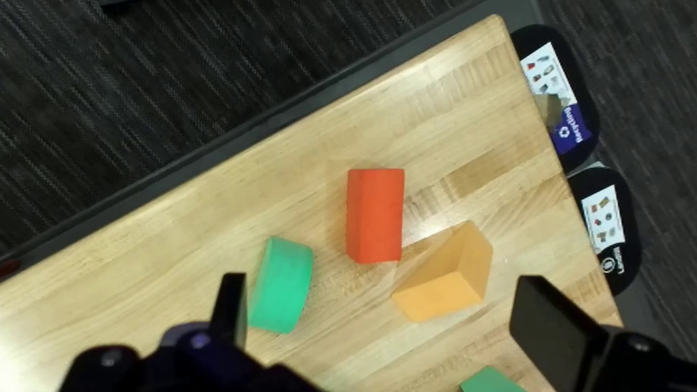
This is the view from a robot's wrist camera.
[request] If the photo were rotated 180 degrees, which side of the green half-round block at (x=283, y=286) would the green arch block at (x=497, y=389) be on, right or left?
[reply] Left
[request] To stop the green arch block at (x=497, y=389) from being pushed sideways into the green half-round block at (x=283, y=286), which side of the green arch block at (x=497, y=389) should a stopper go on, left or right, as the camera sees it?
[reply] Left
